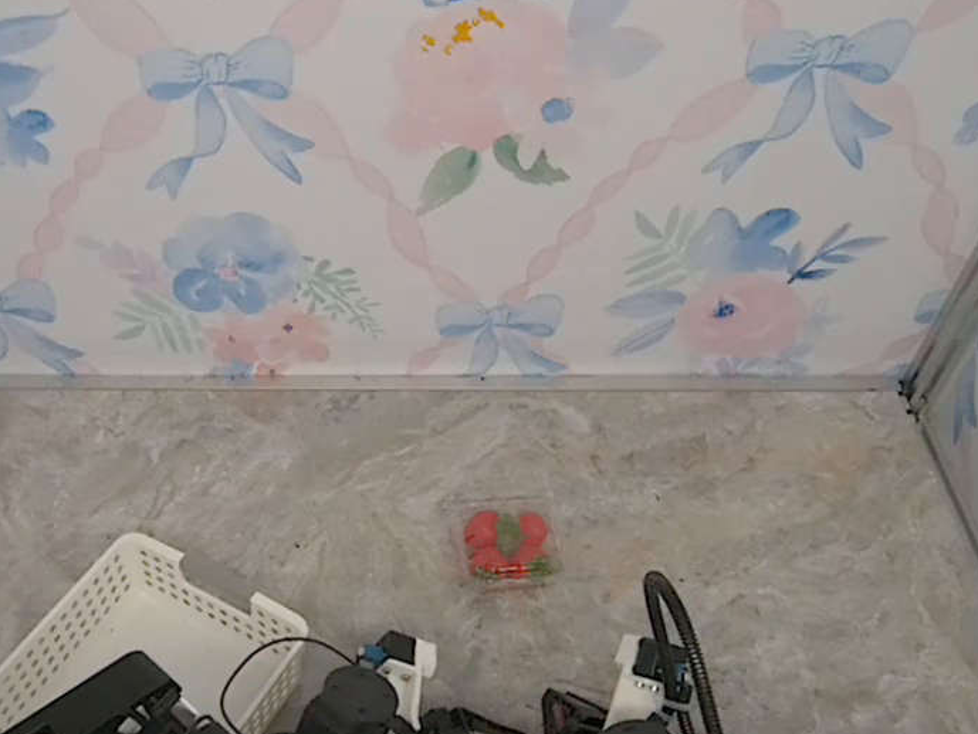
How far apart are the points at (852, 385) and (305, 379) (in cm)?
65.1
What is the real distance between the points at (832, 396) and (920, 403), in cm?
11.9
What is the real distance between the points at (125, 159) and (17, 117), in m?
0.11
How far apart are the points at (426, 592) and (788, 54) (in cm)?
60.3
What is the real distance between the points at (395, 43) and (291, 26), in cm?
9.5
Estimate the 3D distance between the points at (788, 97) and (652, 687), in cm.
58.5
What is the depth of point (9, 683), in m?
0.92
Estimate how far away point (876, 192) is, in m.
1.07
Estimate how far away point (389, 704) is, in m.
0.77
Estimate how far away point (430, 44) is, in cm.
96.4
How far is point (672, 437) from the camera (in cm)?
119.4
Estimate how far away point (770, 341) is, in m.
1.24
